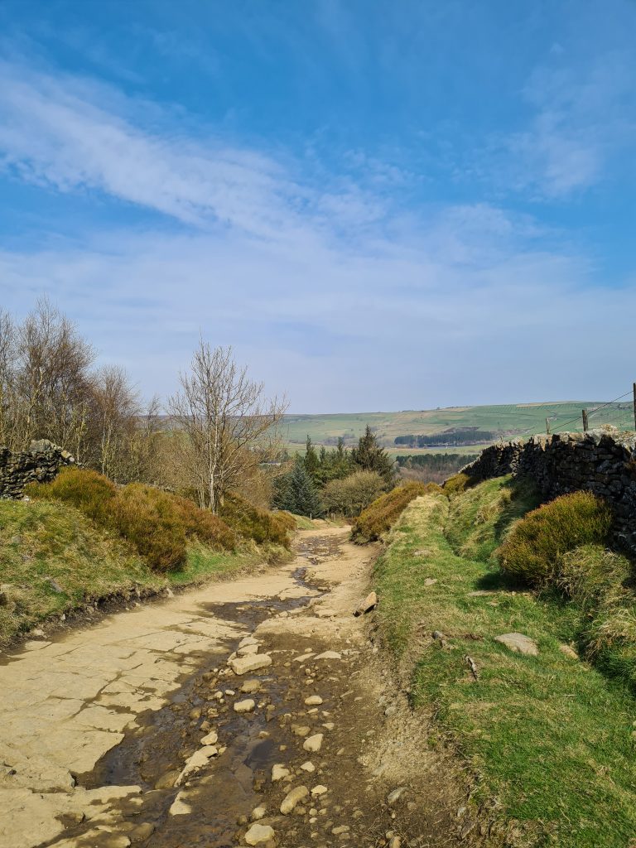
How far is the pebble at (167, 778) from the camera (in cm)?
440.2
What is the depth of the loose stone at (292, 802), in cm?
405.5
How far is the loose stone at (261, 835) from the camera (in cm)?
364.5
